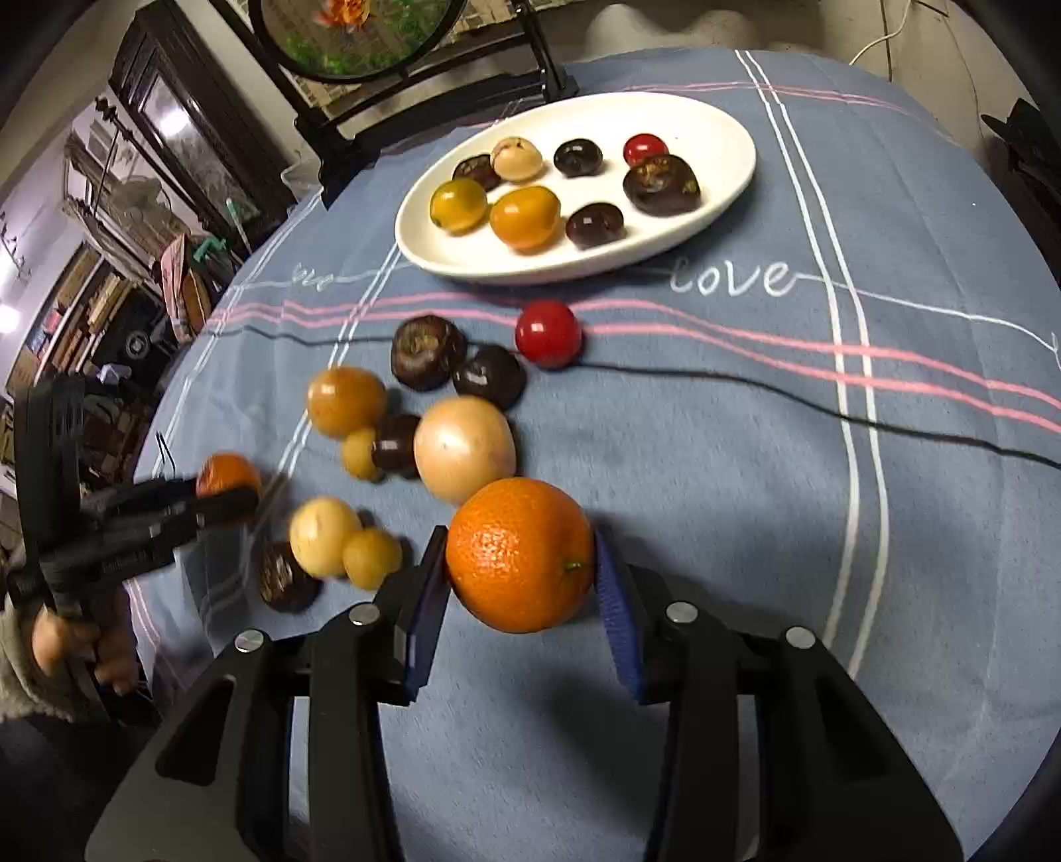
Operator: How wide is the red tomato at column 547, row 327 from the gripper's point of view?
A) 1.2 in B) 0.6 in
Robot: A
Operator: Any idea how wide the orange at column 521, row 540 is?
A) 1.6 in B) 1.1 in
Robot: A
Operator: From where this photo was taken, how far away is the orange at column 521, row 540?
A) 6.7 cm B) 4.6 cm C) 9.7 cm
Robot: C
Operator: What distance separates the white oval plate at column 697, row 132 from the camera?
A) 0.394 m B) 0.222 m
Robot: B
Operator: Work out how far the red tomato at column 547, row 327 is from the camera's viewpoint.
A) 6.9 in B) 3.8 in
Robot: A
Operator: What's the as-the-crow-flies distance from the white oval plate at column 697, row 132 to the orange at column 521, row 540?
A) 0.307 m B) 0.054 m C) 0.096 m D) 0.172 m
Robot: A
